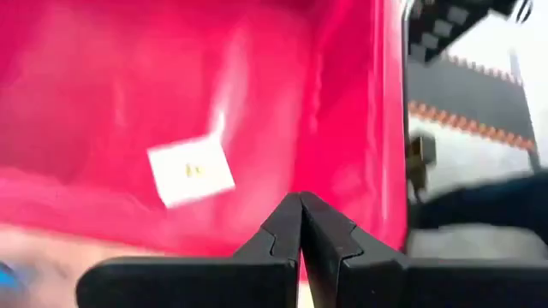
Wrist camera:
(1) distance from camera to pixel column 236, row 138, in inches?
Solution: The depth is 15.2 in.
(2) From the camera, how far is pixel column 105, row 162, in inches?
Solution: About 13.2 in from the camera.
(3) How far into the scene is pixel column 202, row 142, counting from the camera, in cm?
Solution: The camera is 37.4 cm from pixel column 202, row 142.
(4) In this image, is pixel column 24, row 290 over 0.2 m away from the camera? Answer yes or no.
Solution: Yes.
